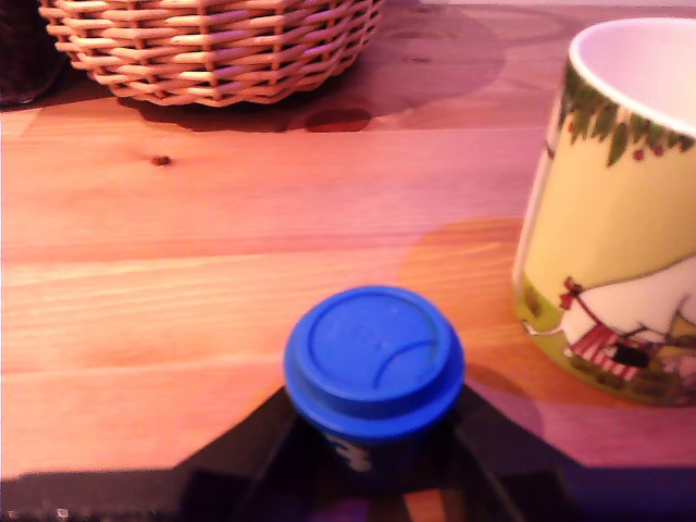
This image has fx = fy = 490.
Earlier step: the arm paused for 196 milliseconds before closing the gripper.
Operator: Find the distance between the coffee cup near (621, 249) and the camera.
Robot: 0.112 meters
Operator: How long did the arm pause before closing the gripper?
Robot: The arm paused for 196 milliseconds.
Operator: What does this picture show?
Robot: It shows a small blue-lidded object at a black gripper, with a decorated mug and a woven basket on a wooden surface.
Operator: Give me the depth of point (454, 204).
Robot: 0.204 meters
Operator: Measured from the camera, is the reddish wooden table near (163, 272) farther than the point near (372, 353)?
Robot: Yes
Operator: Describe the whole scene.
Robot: A black gripper at the bottom of the view is around a small object with a round blue lid, above a wooden surface. To the right stands a yellow mug decorated with leaves, berries and a white cartoon character in a striped apron. Part of a woven basket is visible at the top left.
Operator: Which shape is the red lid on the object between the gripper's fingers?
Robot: The lid is round, but it is blue rather than red.
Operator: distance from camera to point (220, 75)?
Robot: 0.226 meters
